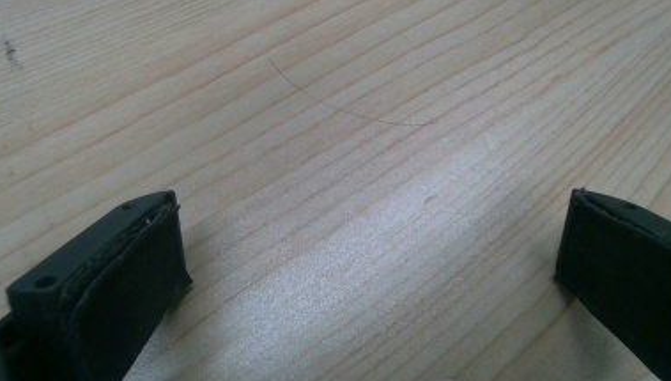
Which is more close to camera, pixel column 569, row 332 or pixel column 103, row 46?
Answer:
pixel column 569, row 332
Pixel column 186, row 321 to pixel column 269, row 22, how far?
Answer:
10.4 centimetres
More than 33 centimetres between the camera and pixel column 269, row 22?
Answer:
no
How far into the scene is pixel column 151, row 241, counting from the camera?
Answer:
7.1 centimetres
